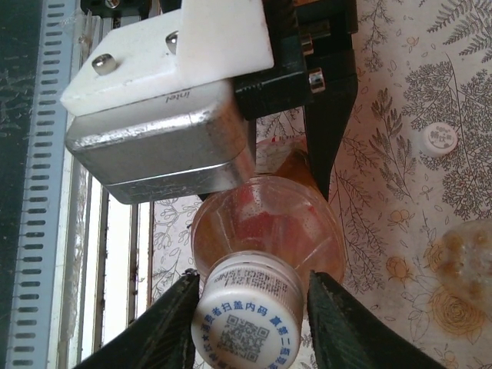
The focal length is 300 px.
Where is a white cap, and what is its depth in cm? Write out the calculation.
Position in the image: (247, 323)
Edges: (196, 310), (303, 310)
Span in pixels = 303 - 196 = 107 px
Physical span ≈ 2.9 cm
Depth = focal length × physical span / span in pixels = 300 × 2.9 / 107 = 8.1 cm
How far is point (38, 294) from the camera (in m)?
0.27
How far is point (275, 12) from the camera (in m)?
0.06
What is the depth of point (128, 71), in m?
0.07
